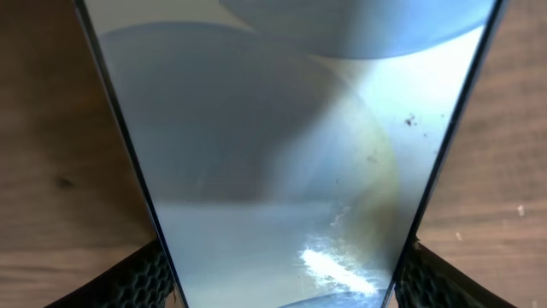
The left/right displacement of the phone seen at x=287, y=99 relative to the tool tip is 4 millimetres right.
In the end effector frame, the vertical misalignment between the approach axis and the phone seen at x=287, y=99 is 56 millimetres up.
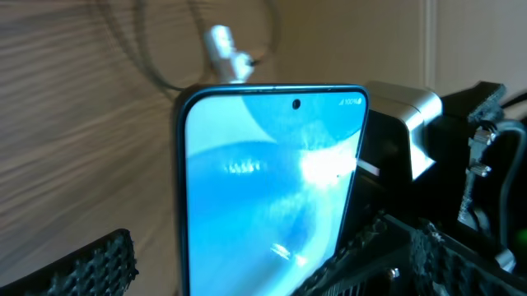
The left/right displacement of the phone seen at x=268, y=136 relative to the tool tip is 2 millimetres right.
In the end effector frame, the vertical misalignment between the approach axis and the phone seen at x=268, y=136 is 40 millimetres up.
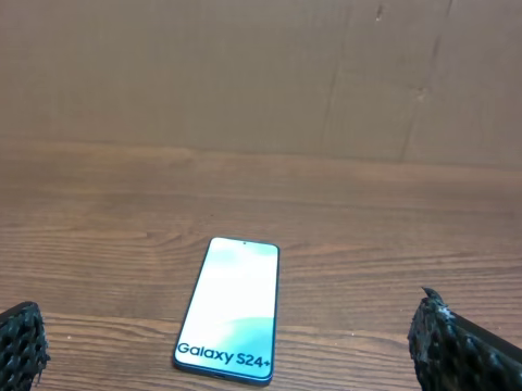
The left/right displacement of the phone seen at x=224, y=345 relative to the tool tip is 6 millimetres right.
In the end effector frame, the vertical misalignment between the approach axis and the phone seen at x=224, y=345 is 150 millimetres down.
